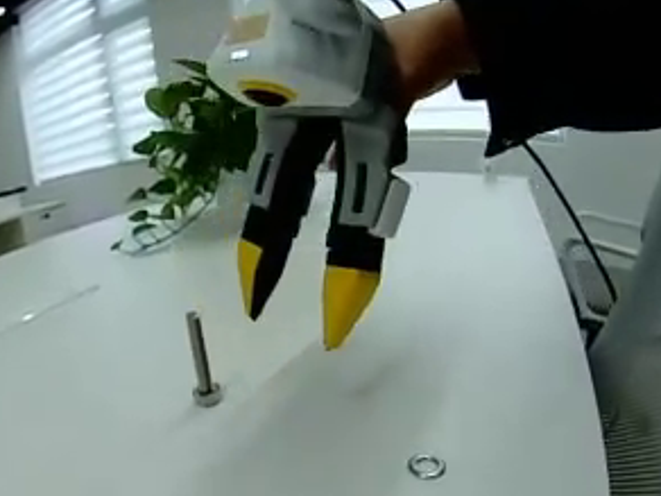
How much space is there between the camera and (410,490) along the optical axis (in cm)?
20.1

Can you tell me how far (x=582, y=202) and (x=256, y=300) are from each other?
87.48 inches

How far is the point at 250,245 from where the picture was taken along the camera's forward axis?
0.28 meters

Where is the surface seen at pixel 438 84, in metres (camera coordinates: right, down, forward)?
(0.066, -0.097, 0.267)

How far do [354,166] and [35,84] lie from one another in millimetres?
4740

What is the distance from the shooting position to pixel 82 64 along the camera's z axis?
351.1 centimetres

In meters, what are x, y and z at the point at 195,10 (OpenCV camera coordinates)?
(-0.811, -1.703, 2.965)

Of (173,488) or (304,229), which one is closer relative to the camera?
(173,488)

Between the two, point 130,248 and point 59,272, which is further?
point 130,248

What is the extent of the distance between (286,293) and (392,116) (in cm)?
28.9

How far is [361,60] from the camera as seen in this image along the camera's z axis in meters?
0.22

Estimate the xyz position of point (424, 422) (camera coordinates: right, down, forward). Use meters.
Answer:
(0.057, 0.096, 0.258)

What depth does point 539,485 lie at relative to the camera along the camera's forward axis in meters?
0.20

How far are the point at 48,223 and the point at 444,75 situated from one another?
370.6 cm

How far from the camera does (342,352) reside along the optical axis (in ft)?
1.16

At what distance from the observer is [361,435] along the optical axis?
0.25m

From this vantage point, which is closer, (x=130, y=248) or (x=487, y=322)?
(x=487, y=322)

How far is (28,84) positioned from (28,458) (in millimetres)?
4819

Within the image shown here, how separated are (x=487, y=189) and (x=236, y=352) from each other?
1.11m

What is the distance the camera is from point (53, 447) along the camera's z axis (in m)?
0.23

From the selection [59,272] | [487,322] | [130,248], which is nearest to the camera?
[487,322]

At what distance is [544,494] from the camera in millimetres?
191

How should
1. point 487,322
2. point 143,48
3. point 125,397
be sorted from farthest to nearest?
1. point 143,48
2. point 487,322
3. point 125,397
